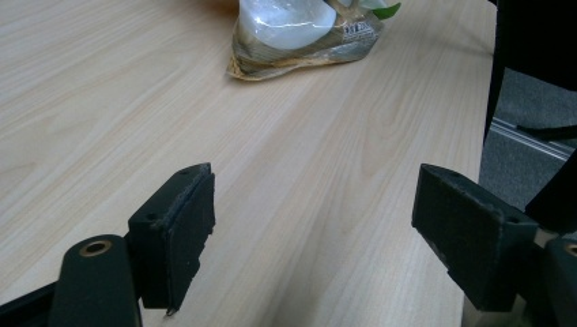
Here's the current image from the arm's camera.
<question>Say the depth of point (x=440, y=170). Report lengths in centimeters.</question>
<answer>9.2 centimeters.</answer>
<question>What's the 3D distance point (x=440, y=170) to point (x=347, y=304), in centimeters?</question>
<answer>8.5 centimeters.</answer>
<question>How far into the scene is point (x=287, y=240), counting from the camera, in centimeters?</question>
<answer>15.8 centimeters.</answer>
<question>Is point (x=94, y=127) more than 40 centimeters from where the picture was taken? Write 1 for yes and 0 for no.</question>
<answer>0</answer>
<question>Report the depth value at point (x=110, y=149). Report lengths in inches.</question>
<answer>7.0 inches.</answer>
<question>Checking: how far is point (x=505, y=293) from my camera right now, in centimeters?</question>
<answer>7.0 centimeters.</answer>
